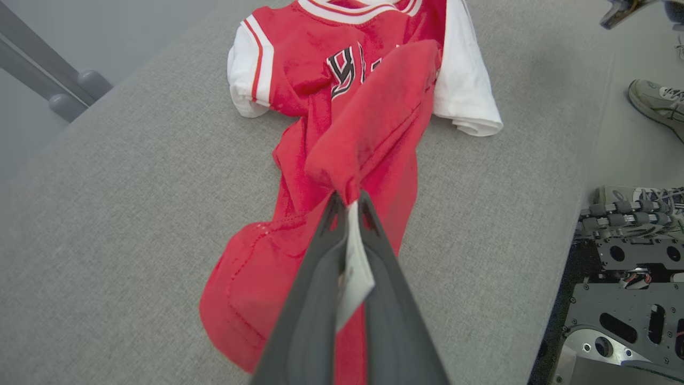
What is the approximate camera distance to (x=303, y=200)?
0.650 feet

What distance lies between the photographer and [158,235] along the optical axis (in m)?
0.200

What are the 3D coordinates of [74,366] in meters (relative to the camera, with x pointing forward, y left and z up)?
(0.163, 0.183, -0.125)

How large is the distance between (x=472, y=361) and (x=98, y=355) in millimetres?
259

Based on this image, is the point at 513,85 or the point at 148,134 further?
the point at 513,85

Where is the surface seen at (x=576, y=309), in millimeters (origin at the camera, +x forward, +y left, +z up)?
(383, -362, -195)

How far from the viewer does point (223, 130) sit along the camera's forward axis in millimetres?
241

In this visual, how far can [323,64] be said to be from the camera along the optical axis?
0.244 m

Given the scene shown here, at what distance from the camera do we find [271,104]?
0.703 feet

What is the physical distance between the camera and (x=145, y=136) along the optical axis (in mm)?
244

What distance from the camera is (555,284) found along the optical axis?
0.208 metres

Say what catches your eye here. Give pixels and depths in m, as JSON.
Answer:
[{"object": "garment", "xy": [369, 122], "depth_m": 0.143}]

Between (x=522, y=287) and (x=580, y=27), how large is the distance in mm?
357

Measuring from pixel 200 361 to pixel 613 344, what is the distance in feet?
1.745

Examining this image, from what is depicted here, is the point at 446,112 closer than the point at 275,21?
Yes

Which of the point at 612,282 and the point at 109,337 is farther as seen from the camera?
the point at 612,282

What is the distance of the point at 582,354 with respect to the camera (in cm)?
34.5
